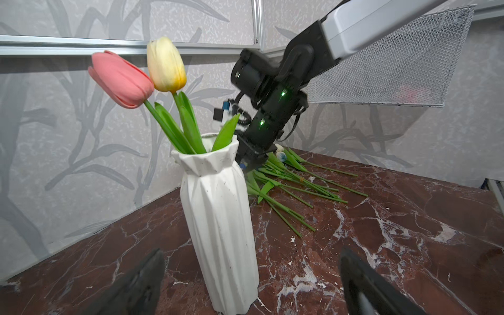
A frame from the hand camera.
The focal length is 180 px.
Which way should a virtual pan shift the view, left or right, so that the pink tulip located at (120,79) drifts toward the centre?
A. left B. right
A. left
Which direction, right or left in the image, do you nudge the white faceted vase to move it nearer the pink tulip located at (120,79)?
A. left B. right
A. left
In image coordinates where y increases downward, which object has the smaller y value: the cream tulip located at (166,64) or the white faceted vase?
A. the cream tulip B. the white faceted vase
A. the cream tulip
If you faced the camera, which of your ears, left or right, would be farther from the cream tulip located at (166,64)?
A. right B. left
B. left
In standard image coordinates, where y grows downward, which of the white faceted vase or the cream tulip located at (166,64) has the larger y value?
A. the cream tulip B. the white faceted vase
B. the white faceted vase
